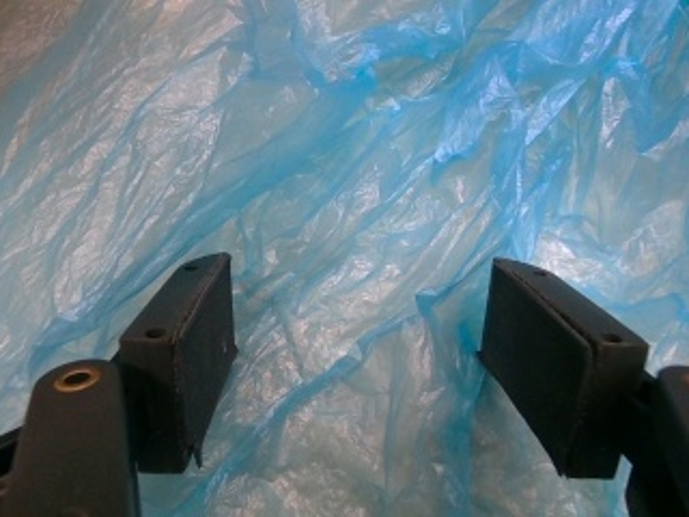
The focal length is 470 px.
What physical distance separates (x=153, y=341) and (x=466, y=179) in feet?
0.34

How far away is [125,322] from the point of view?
0.09m

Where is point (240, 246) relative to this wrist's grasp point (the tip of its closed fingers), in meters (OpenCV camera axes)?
(-0.030, -0.010, 0.007)

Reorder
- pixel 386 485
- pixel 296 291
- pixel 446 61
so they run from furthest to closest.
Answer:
pixel 446 61 → pixel 296 291 → pixel 386 485

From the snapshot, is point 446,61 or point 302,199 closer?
point 302,199

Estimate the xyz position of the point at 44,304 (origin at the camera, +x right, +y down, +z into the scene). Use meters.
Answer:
(-0.072, 0.011, 0.107)

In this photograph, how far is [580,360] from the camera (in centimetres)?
7.2

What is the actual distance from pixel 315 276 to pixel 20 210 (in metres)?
0.08

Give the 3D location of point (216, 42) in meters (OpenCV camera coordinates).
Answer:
(-0.045, -0.075, 0.160)

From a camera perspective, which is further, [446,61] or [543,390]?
[446,61]

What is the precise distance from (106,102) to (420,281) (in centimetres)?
11.3

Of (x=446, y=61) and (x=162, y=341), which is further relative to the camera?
(x=446, y=61)

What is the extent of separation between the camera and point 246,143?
0.14 m

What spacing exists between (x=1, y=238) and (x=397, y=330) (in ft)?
0.34

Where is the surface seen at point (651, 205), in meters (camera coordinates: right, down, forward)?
(0.090, -0.015, 0.141)

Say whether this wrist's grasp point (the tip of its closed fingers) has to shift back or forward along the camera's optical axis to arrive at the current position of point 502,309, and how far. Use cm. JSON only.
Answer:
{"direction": "back", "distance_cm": 2.1}

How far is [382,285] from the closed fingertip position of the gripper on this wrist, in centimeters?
0.9

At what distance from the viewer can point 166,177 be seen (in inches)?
5.08

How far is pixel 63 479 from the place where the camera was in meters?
0.05

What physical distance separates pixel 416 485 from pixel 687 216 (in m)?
0.11

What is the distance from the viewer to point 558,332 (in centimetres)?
7.6

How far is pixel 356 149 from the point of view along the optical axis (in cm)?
14.2

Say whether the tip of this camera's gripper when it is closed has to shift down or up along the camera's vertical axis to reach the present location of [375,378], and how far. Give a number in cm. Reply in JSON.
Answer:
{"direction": "down", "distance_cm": 2.1}

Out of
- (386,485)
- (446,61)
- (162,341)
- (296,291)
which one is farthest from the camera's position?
(446,61)

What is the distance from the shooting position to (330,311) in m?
0.11

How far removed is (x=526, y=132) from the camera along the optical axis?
0.492ft

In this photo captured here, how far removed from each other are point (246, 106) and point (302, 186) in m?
0.04
